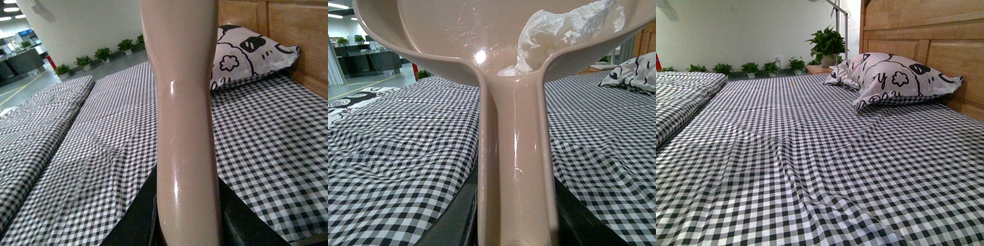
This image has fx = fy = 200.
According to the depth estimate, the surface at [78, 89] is 1.335 m from the camera.
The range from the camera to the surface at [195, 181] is 0.071 m.
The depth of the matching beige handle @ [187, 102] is 0.083 m.
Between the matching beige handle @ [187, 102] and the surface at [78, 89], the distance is 1.395 m.
